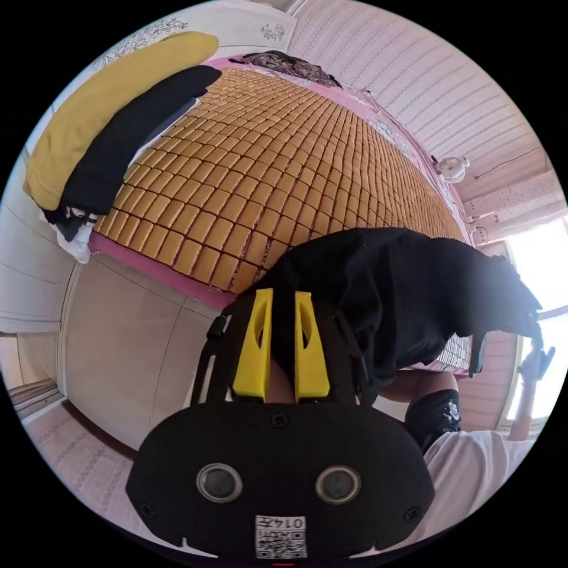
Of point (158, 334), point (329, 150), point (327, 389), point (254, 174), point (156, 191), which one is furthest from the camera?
point (158, 334)

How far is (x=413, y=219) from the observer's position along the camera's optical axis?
0.323 meters

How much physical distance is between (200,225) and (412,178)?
65.6 cm

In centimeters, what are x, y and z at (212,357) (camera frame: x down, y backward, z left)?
(3.3, -7.1, 3.5)

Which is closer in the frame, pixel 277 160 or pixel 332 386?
pixel 332 386

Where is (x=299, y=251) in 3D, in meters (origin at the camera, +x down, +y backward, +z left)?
(-0.041, -0.173, -0.014)

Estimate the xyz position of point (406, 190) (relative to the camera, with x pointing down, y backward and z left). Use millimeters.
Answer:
(-280, -344, -339)

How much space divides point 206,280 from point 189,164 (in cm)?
15.9

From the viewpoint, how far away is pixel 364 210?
241 mm

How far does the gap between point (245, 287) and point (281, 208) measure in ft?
0.341

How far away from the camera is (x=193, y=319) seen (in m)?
0.525

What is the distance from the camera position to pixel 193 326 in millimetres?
523

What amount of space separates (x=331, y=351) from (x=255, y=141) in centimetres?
29.1

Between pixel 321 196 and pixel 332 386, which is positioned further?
pixel 321 196

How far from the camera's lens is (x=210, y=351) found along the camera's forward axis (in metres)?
0.074

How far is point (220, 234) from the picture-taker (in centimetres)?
15.8

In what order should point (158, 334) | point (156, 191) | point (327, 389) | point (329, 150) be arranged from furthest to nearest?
point (158, 334)
point (329, 150)
point (156, 191)
point (327, 389)

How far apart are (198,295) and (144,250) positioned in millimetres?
77

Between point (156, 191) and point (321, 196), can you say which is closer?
point (156, 191)

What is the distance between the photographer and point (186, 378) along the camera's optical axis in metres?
0.487

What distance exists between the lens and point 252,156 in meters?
0.185

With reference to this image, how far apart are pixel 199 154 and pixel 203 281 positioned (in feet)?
0.581

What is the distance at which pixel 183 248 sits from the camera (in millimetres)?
146
